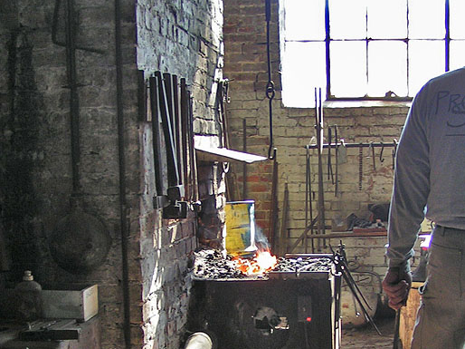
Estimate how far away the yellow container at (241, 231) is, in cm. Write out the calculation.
Opposite edges: (240, 201), (241, 254)
Real size ≈ 35.0 cm
Apparent size = √((241 - 240)² + (254 - 201)²) = 53 px
Focal length ≈ 740 px
Distance = focal length · real size / apparent size = 740 · 35.0 / 53 = 488.7 cm
